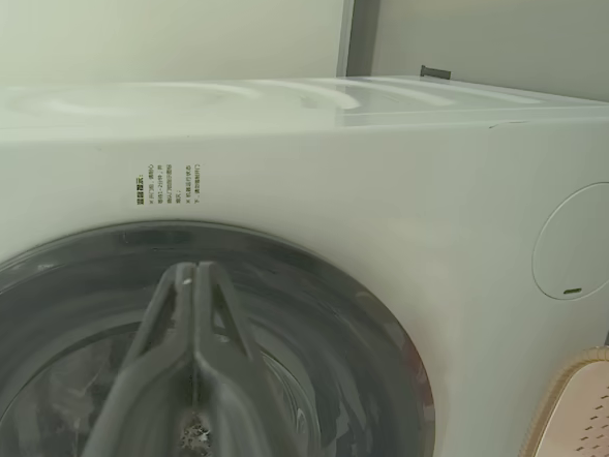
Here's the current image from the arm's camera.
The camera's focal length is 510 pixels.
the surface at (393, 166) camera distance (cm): 41.1
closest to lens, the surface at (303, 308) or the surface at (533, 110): surface at (303, 308)
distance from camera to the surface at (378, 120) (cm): 42.5
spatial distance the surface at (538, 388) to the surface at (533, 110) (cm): 26.0
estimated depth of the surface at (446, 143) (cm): 41.8
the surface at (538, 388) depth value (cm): 52.2
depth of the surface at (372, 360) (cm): 43.3
